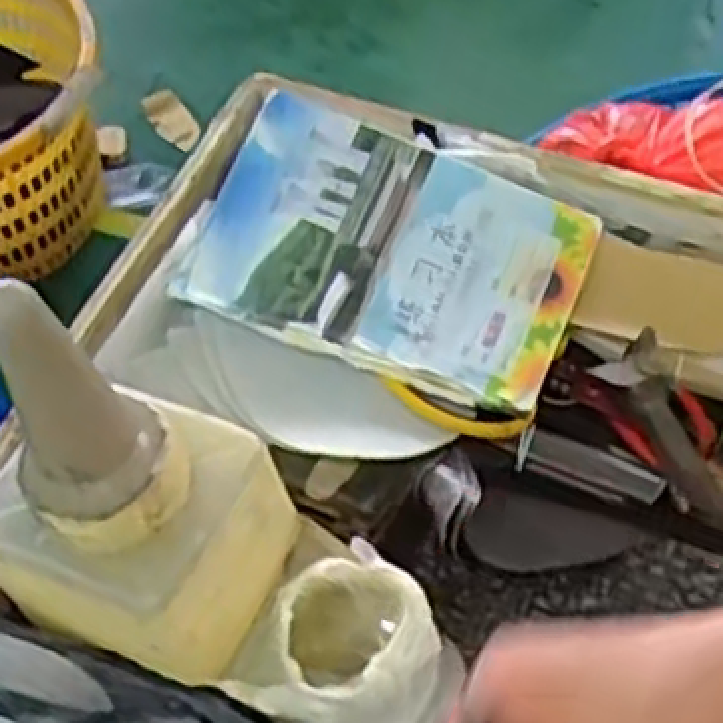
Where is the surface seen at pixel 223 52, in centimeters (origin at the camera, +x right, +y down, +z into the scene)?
(-21.0, -47.3, 185.1)

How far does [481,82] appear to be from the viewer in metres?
1.834

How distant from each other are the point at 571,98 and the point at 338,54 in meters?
0.366

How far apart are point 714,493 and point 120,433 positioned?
32.1cm

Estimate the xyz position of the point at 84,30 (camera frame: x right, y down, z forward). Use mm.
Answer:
(-350, -419, 1543)

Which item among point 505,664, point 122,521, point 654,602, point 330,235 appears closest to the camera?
point 505,664

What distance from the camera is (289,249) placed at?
67.5 centimetres

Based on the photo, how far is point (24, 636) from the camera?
564 mm

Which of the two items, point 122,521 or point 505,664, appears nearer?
point 505,664

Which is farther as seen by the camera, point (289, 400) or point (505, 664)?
point (289, 400)

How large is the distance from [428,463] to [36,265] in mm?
1141

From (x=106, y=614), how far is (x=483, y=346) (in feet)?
0.796

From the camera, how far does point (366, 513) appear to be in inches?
24.22

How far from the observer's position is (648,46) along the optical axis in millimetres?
1781

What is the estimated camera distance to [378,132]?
2.271ft

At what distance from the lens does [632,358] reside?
68.2 cm

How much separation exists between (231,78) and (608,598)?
135.5 cm

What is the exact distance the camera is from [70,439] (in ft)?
1.605

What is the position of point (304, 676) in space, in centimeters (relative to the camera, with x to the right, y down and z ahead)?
(-2.7, 15.1, 57.2)

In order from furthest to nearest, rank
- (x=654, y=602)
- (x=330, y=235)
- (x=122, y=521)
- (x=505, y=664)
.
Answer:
(x=330, y=235)
(x=654, y=602)
(x=122, y=521)
(x=505, y=664)

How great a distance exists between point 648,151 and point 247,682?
55.8cm

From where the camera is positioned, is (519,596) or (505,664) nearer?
(505,664)

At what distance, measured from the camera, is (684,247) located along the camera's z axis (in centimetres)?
70.4
